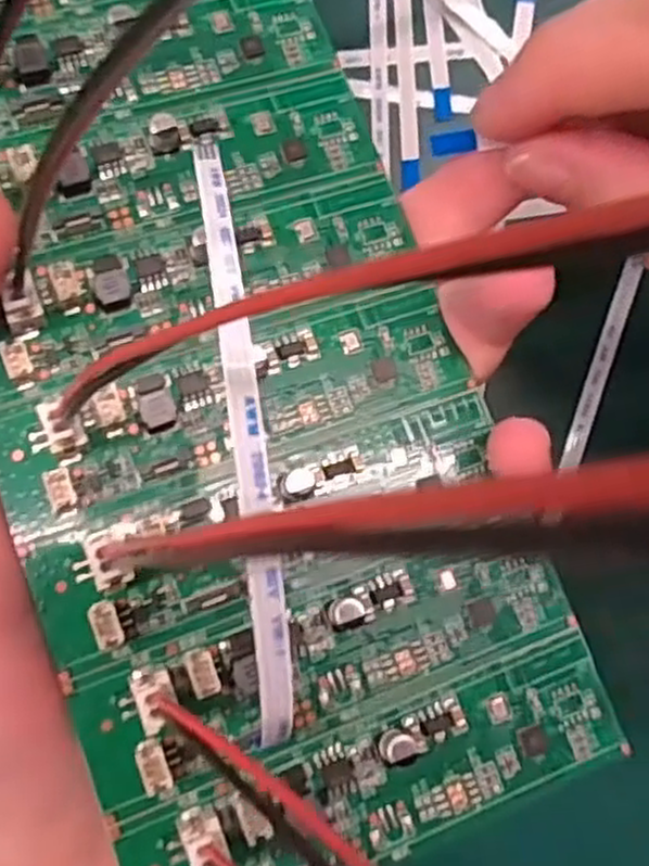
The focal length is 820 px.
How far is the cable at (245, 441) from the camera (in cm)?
10.9
